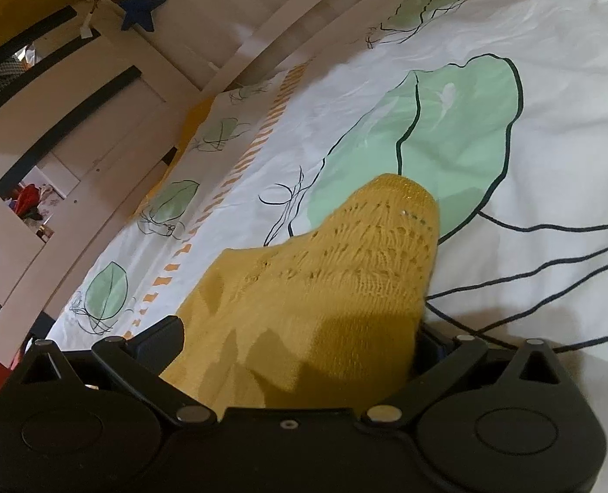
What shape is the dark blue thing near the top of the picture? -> A star
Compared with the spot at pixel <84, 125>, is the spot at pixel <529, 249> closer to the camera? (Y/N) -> Y
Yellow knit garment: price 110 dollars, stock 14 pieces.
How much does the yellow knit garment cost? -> 110 dollars
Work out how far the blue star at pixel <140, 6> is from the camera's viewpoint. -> ~33.7 in
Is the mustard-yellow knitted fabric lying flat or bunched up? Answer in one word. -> Bunched
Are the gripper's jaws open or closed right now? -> The gripper is open, with its two jaws spread apart.
